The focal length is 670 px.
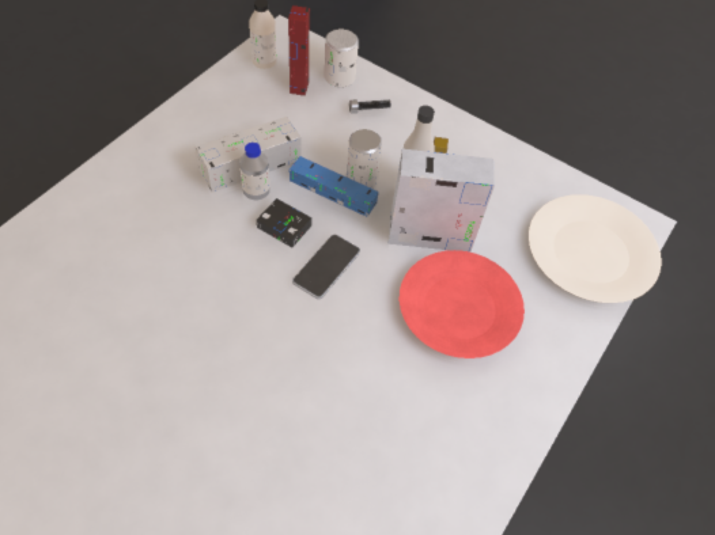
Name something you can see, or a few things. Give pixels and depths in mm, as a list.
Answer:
- bottle (263, 35): 1533 mm
- box (230, 151): 1359 mm
- can (364, 156): 1325 mm

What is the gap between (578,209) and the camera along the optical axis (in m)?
1.414

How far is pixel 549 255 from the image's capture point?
134.5 centimetres

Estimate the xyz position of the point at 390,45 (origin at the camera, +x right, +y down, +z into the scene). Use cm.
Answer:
(13.5, -88.9, 272.2)

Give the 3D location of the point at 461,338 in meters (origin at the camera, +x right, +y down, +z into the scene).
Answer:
(0.191, 0.131, 1.231)

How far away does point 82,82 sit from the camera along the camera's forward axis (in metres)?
2.487

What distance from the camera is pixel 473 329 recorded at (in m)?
1.244

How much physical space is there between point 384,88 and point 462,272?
1.762 ft

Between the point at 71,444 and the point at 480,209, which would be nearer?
the point at 71,444

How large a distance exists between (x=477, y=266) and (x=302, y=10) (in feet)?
2.129

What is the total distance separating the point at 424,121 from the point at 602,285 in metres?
0.475

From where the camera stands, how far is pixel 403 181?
3.900ft

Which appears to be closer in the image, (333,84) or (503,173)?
(503,173)

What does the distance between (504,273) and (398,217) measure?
0.232 metres

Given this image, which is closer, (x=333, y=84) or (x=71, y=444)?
(x=71, y=444)

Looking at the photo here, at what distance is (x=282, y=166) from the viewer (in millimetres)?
1436

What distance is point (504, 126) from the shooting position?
8.220 feet

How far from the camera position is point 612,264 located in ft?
4.427
